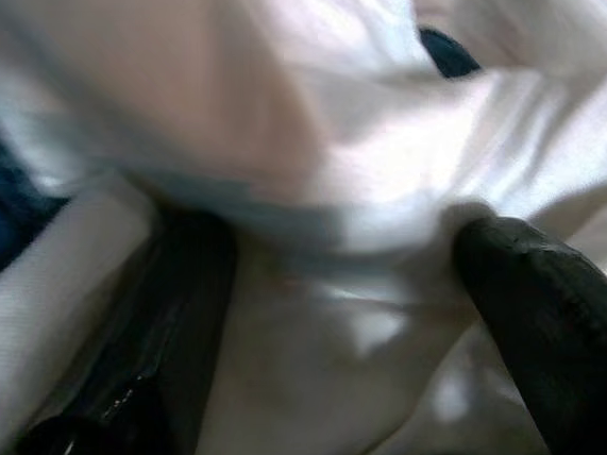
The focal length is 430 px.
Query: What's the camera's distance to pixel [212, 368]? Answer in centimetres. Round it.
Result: approximately 8 centimetres
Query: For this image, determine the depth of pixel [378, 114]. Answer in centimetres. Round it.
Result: approximately 8 centimetres
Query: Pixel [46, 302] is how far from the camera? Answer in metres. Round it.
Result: approximately 0.07 metres
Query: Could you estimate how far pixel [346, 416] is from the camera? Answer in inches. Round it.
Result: approximately 3 inches
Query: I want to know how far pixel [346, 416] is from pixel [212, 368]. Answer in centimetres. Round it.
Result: approximately 3 centimetres
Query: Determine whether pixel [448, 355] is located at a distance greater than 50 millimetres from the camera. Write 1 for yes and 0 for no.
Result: 1
